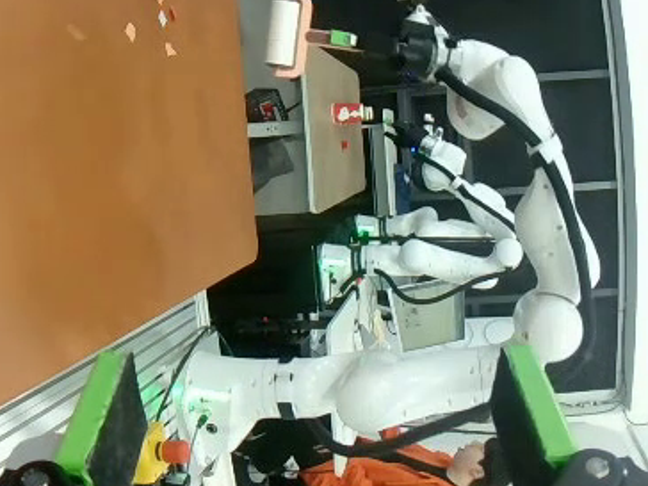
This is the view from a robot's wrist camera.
1. 6 m: is the spot at pixel 577,66 farther than that from the camera? Reply YES or NO.
NO.
2. is the spot at pixel 378,139 closer than 4 m to the camera
Reply YES or NO.
YES.
3. is the camera less than 2 m away from the spot at pixel 645,219
Reply YES or NO.
NO.
